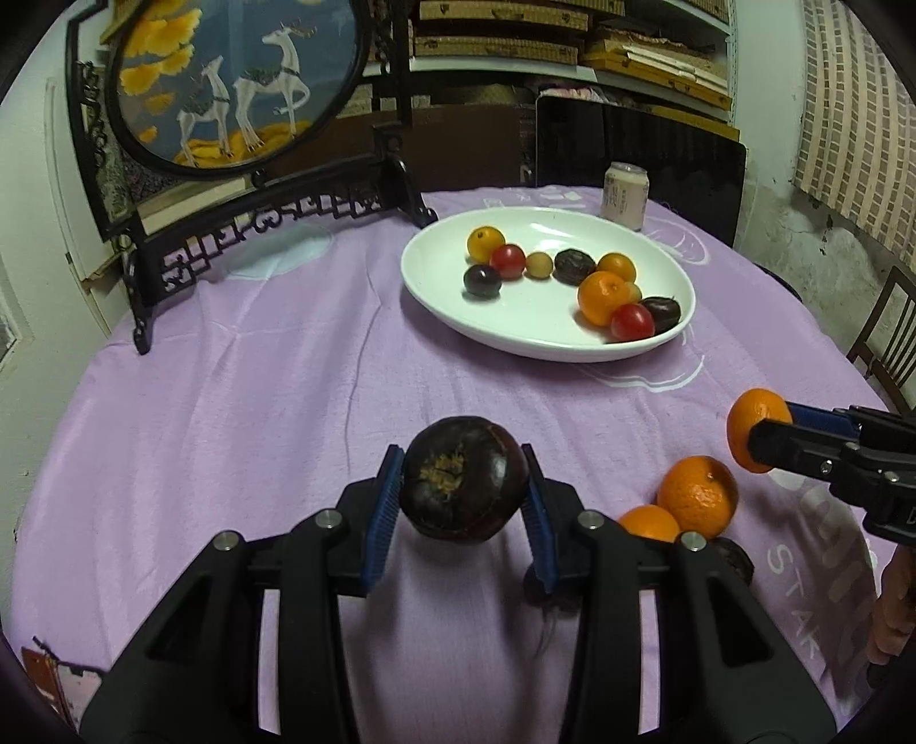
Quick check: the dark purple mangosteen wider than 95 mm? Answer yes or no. No
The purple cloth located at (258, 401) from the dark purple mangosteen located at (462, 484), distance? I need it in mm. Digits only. 180
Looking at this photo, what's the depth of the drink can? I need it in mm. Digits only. 396
